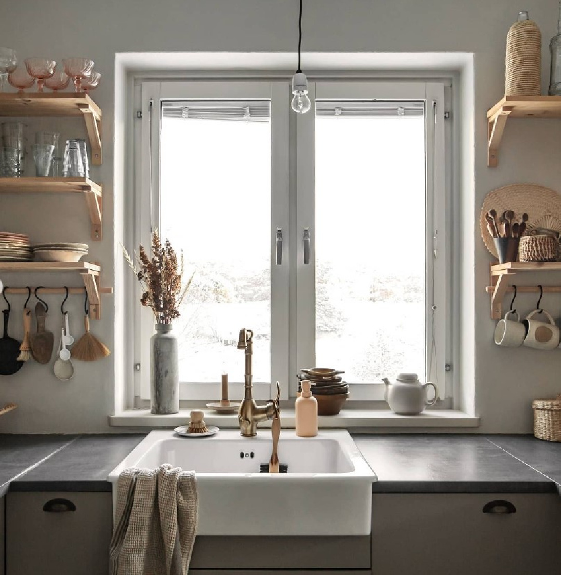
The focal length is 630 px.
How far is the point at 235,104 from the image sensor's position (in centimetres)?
248

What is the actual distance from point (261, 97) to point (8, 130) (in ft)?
3.05

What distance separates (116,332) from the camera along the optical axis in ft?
7.64

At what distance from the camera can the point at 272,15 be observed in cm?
231

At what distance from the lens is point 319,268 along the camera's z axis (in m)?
2.48

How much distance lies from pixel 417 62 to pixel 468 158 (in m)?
0.42

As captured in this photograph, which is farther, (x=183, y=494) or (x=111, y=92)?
(x=111, y=92)

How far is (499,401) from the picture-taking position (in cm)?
231

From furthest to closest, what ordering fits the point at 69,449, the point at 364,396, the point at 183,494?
the point at 364,396 > the point at 69,449 > the point at 183,494

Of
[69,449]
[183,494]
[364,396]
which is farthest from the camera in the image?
[364,396]

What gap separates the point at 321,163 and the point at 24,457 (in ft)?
4.86

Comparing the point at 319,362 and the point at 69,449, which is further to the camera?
the point at 319,362

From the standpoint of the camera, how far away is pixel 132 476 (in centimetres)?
170

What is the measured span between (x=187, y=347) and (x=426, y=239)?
1.02m

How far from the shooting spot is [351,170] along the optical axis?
248cm

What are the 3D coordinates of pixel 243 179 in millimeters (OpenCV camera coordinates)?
(-143, -421, 2484)

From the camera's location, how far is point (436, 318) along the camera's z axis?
2463mm

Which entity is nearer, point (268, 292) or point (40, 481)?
point (40, 481)

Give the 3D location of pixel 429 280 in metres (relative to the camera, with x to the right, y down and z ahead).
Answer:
(0.58, -0.03, 2.46)

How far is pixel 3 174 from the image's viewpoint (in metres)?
2.17

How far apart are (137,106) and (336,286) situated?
105cm

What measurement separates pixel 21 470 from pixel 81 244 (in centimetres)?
80

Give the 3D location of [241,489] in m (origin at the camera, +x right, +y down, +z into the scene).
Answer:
(-0.10, 0.54, 1.71)
